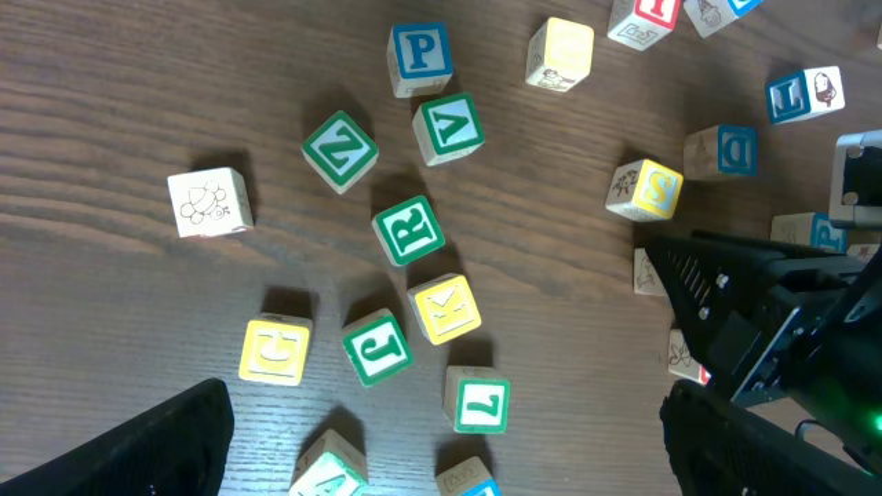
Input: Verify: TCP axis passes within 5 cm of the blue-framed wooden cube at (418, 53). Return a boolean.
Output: False
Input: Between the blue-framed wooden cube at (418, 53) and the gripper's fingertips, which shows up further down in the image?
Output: The gripper's fingertips
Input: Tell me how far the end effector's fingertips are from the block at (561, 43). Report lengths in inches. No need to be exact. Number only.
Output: 9
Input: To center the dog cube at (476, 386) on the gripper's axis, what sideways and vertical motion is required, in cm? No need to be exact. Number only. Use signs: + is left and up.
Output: -2, -10
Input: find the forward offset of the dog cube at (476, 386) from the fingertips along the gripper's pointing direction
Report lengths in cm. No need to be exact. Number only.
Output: 12
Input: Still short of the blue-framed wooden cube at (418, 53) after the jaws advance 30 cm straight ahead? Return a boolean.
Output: False
